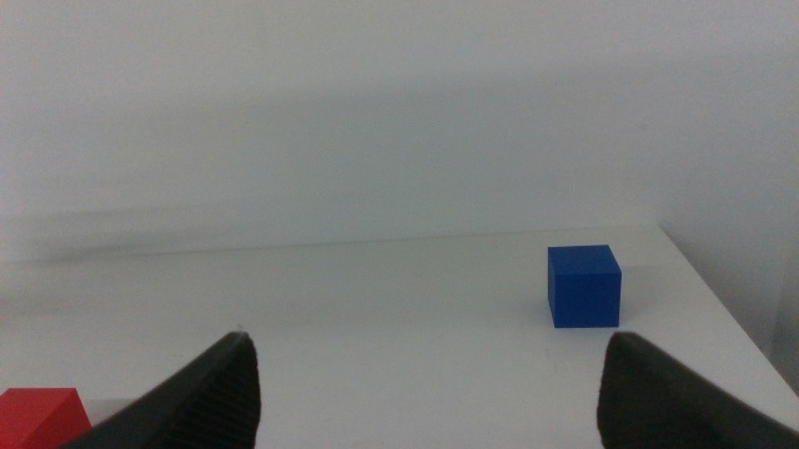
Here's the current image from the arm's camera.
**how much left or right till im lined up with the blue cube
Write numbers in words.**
fourteen centimetres right

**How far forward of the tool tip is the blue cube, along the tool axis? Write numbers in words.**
thirty-one centimetres

